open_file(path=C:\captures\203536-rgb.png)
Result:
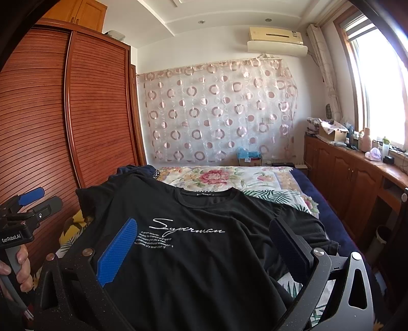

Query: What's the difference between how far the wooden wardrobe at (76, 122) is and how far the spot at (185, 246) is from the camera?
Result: by 0.433 m
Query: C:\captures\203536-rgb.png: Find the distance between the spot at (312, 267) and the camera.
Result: Roughly 0.061 m from the viewpoint.
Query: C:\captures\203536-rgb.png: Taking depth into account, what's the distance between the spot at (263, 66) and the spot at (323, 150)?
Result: Approximately 1.298 m.
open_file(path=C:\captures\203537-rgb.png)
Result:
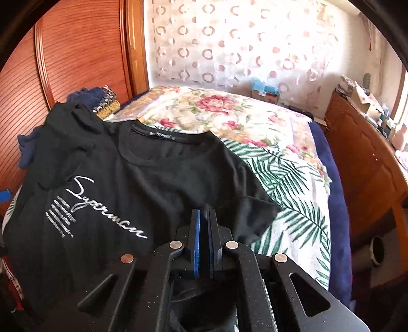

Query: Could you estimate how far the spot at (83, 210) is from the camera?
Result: Approximately 0.201 m.
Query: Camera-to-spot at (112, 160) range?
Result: Roughly 0.277 m.
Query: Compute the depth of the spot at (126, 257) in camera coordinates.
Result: Its depth is about 0.067 m.
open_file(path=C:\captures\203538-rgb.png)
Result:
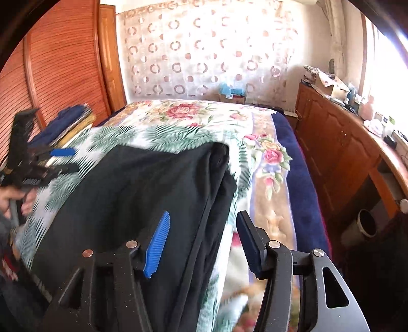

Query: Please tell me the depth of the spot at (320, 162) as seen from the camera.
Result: About 1.168 m from the camera.
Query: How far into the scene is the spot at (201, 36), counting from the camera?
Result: 1.342 m, roughly.
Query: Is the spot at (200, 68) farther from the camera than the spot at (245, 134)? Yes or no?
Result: yes
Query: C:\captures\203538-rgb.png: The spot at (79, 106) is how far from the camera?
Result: 0.358 m from the camera.
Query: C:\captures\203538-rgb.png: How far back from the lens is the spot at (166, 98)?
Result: Maybe 1.972 m.
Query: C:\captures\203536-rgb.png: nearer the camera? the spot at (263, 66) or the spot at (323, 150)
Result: Pretty sure it's the spot at (323, 150).
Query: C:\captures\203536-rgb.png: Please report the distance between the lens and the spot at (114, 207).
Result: The spot at (114, 207) sits about 0.425 m away.
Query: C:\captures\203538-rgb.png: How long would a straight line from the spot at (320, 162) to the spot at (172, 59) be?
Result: My estimate is 1.980 m.
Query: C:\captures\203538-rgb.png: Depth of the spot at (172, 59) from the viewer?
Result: Roughly 1.590 m.
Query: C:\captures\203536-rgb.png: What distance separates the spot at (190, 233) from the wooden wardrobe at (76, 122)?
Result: Looks like 1.005 m.
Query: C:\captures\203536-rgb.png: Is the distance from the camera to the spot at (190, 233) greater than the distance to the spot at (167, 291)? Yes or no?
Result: yes
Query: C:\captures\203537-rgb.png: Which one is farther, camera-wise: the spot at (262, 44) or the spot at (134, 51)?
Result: That's the spot at (134, 51).
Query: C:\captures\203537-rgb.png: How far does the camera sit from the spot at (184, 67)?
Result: I'd say 1.678 m.
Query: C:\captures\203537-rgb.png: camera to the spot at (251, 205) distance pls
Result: It's about 0.205 m away.
